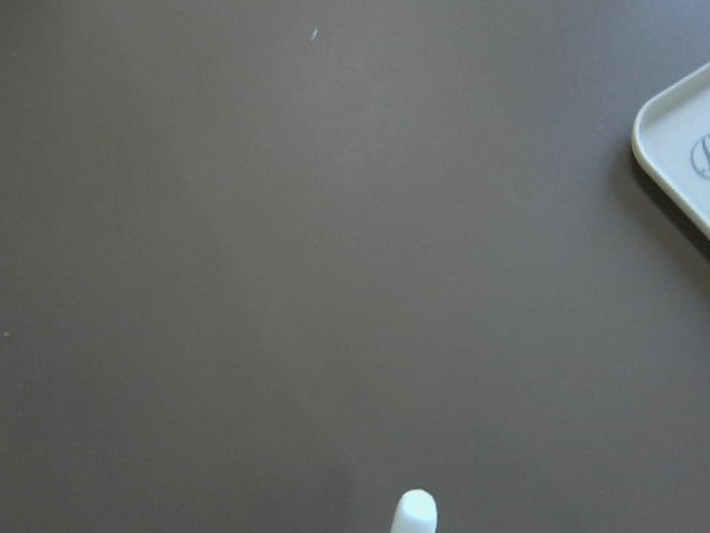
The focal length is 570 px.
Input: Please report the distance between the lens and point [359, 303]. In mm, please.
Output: Depth: 333 mm.
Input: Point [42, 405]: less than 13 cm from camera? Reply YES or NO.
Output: NO.
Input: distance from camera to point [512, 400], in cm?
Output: Looks like 30.5 cm.
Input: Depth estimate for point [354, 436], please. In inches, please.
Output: The camera is 12.0 in from point [354, 436].
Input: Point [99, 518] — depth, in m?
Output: 0.304 m or so.
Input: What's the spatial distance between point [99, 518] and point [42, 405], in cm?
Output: I get 7.3 cm.
